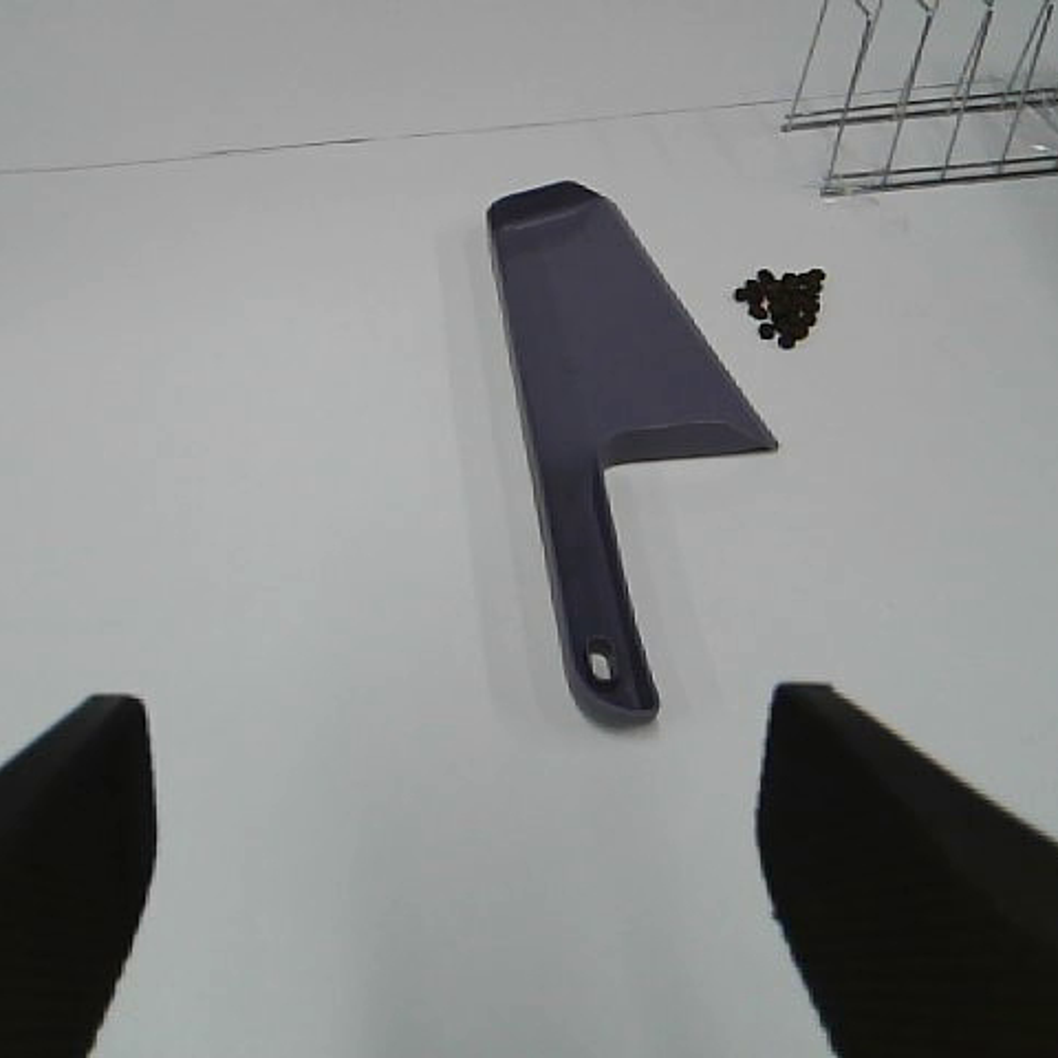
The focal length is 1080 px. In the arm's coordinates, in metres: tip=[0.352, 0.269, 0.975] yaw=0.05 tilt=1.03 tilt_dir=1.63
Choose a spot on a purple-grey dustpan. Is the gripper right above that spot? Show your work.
Purple-grey dustpan: at (600, 331)
Where the gripper would land: below the image
Gap right in the image ~ 0.079 m
Gap up in the image ~ 0.351 m
Image right, in the arm's axes = (cos(yaw), sin(yaw)) = (cos(0.05), sin(0.05)) = (0.999, 0.050)
Image up, in the arm's axes = (-sin(yaw), cos(yaw)) = (-0.050, 0.999)
Move = gap right * image right + gap up * image up = 0.079 * (0.999, 0.050) + 0.351 * (-0.050, 0.999) = (0.061, 0.355) m
New position = tip + move = (0.352, 0.269) + (0.061, 0.355) = (0.413, 0.624) m
Distance to move = sqrt(0.061**2 + 0.355**2) = 0.360 m
Lined up (within 0.02 m)? 0.360 >= 0.02, so no
